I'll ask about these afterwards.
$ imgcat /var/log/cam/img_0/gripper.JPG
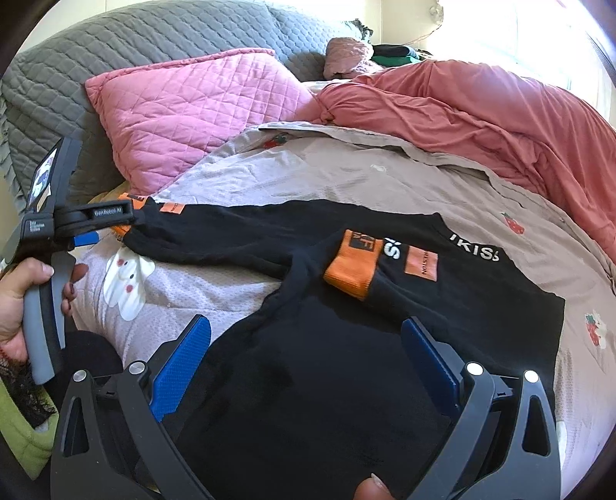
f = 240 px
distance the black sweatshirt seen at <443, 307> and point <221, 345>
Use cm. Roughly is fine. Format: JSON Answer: {"result_cm": 23}
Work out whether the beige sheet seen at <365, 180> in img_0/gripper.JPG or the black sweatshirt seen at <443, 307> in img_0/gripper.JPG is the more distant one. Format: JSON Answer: {"result": "beige sheet"}
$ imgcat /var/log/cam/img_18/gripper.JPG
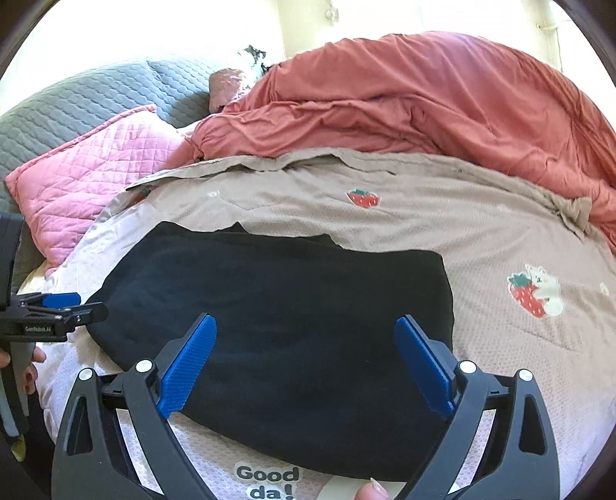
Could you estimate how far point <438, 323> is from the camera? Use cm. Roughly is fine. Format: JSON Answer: {"result_cm": 17}
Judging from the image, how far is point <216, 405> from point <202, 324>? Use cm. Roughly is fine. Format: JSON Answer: {"result_cm": 10}
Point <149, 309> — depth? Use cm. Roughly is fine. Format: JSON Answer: {"result_cm": 21}
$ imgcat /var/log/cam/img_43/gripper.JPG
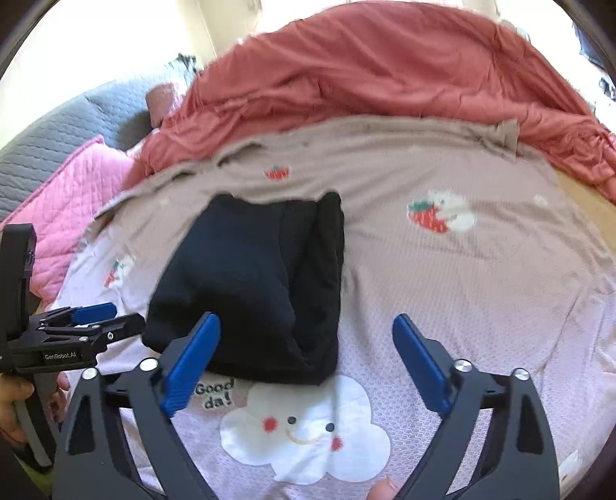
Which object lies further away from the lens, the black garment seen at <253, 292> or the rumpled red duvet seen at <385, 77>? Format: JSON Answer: {"result": "rumpled red duvet"}
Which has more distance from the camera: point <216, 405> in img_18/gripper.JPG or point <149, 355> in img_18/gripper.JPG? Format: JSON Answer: {"result": "point <149, 355> in img_18/gripper.JPG"}
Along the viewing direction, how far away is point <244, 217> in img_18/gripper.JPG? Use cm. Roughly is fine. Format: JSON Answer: {"result_cm": 38}
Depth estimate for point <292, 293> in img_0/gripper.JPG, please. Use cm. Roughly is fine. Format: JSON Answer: {"result_cm": 23}
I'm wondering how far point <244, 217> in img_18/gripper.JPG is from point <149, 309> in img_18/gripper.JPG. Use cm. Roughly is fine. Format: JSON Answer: {"result_cm": 21}
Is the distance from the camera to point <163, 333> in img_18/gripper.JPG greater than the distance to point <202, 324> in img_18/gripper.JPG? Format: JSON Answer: {"result": true}
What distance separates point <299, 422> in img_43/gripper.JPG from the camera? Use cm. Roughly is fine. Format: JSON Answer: {"result_cm": 16}
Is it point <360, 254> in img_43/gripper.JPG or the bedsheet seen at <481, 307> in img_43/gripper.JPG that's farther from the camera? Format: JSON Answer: {"result": "point <360, 254> in img_43/gripper.JPG"}
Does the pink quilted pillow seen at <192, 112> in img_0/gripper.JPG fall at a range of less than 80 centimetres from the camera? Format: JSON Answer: {"result": true}
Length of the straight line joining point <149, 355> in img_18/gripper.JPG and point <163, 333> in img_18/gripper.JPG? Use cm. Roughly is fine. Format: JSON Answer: {"result_cm": 3}
